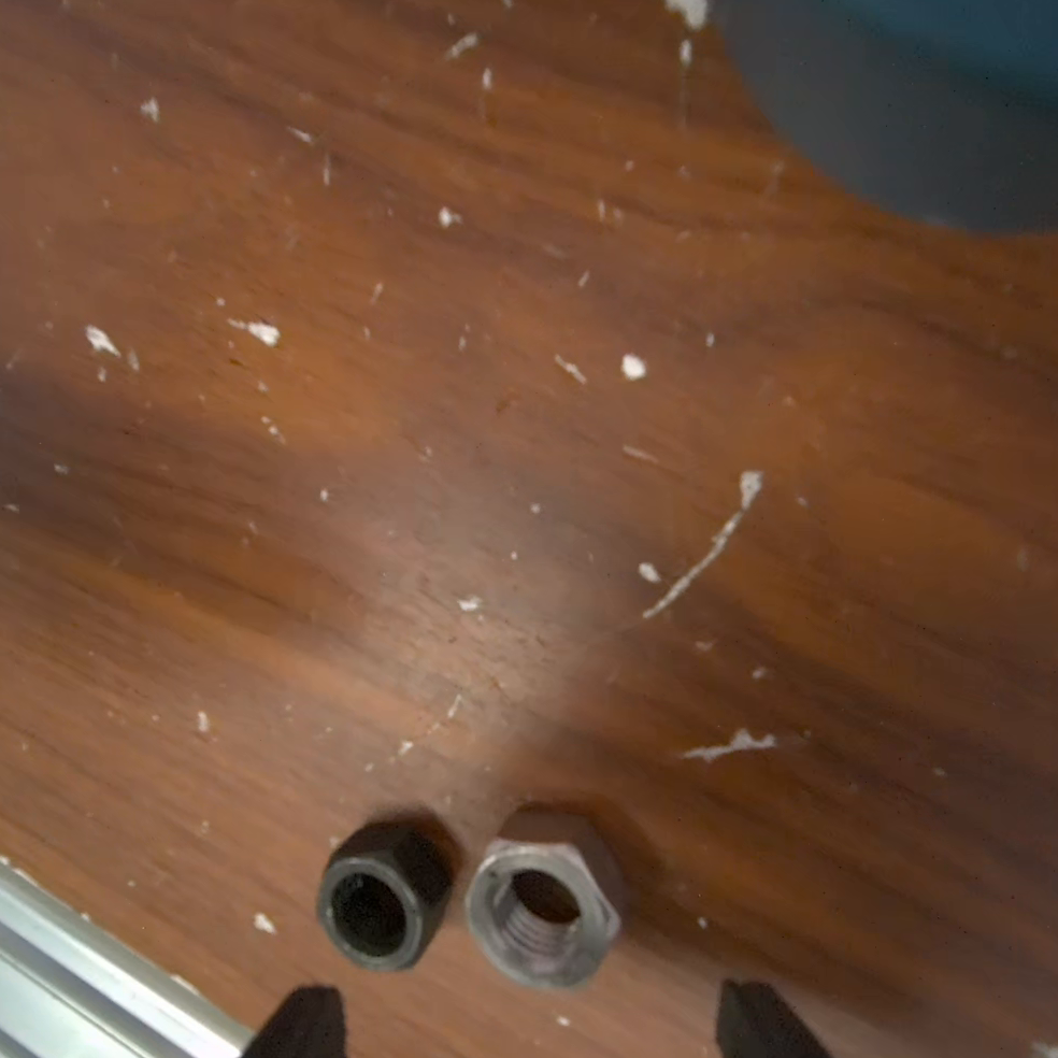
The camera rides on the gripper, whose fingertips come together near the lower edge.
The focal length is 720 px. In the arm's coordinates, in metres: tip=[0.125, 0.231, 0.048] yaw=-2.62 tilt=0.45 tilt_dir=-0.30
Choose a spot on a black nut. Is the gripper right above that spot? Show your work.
Black nut: at (384, 908)
Where the gripper would land: (582, 935)
Offset right in the picture ≈ -0.037 m
Offset up in the picture ≈ -0.005 m, after correcting for the viewing angle (in raw pixels, the point is above the landing spot)
Picture right, in the arm's axes = (cos(yaw), sin(yaw)) = (cos(-2.62), sin(-2.62)) = (-0.867, -0.498)
Picture up, in the arm's axes = (-sin(yaw), cos(yaw)) = (0.498, -0.867)
Move = offset right × picture right + offset up × picture up = -0.037 × (-0.867, -0.498) + (-0.005) × (0.498, -0.867) = (0.030, 0.023) m
Target = tip + move = (0.125, 0.231) + (0.030, 0.023) = (0.155, 0.254) m
Distance to move = √(0.030² + 0.023²) = 0.038 m
Lined up (within 0.02 m)? 0.038 ≥ 0.02, so no
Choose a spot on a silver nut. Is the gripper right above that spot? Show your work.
Silver nut: at (539, 913)
Where the gripper would land: (582, 935)
Offset right in the picture ≈ -0.009 m
Offset up in the picture ≈ -0.002 m
Picture right, in the arm's axes = (cos(yaw), sin(yaw)) = (cos(-2.62), sin(-2.62)) = (-0.867, -0.498)
Picture up, in the arm's axes = (-sin(yaw), cos(yaw)) = (0.498, -0.867)
Move = offset right × picture right + offset up × picture up = -0.009 × (-0.867, -0.498) + (-0.002) × (0.498, -0.867) = (0.007, 0.006) m
Target = tip + move = (0.125, 0.231) + (0.007, 0.006) = (0.132, 0.237) m
Distance to move = √(0.007² + 0.006²) = 0.009 m
Lined up (within 0.02 m)? 0.009 < 0.02, so yes
